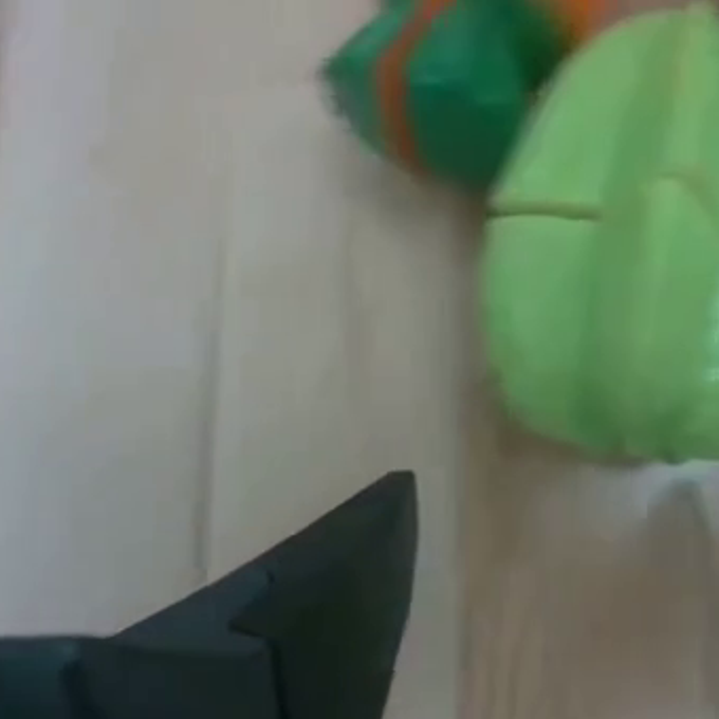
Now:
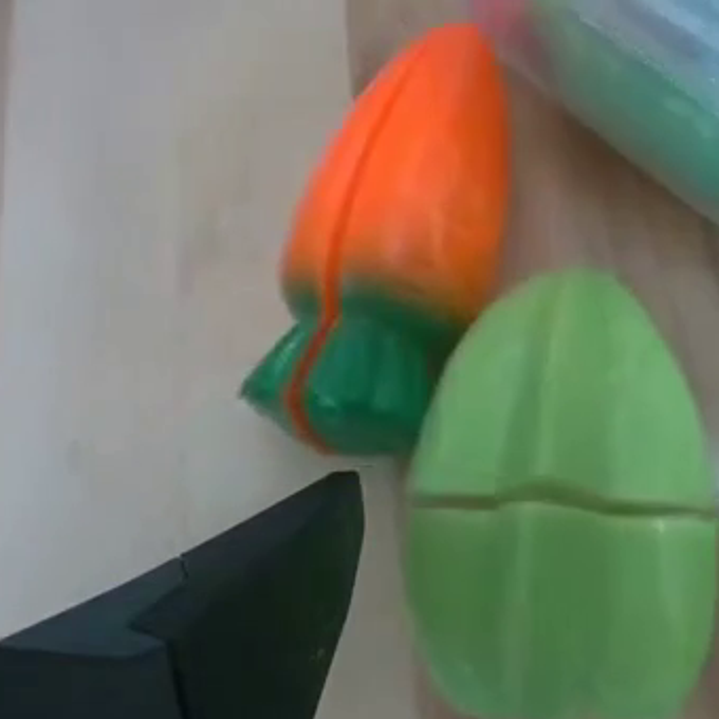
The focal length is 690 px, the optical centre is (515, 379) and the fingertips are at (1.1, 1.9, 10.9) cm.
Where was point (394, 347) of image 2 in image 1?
[503, 41]
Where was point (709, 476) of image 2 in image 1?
out of view
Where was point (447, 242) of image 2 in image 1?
out of view
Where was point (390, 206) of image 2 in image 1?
out of view
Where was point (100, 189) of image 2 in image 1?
out of view
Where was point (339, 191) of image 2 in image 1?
out of view
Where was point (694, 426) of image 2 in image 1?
out of view
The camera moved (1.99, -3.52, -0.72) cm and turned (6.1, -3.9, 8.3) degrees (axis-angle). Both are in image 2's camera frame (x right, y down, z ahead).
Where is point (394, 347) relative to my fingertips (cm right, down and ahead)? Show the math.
In image 1: (503, 41)
Lens distortion: small
Corrected for the turn = (503, 41) rotated by (-6.1, 3.9, -8.3) degrees = (508, 130)
Parallax in y = 130 - 347 = -217 px
Pixels from centre = 130 - 379 = -249 px
Depth = (focal length * move down - pixels from centre * move ahead) / parallax = (690 * (-3.52) - (-249) * (-0.72)) / (-217) = (-2428.8 - 179.28) / (-217) = -2608.08 / (-217) = 12.0 cm
Right of the camera = (x - centre x) * depth / focal length = (394 - 515) * 12.0 / 690 = -2.1 cm
Down from the camera = (y - centre y) * depth / focal length = (347 - 379) * 12.0 / 690 = -0.6 cm
Offset = (right, down, depth) - fingertips = (-2.1, -0.6, 12.0) - (1.1, 1.9, 10.9) = (-3.2, -2.5, 1.1) cm
Would the fingertips close on that exact spot? no
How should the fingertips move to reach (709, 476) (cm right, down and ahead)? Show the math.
In image 1: out of view, so can't triangulate
Depth: about 11.2 cm
Right of the camera = (x - centre x) * depth / focal length = (709 - 515) * 11.2 / 690 = 3.1 cm
Down from the camera = (y - centre y) * depth / focal length = (476 - 379) * 11.2 / 690 = 1.6 cm
Offset = (right, down, depth) - fingertips = (3.1, 1.6, 11.2) - (1.1, 1.9, 10.9) = (2.0, -0.3, 0.3) cm
Would the fingertips close on that exact spot? maybe
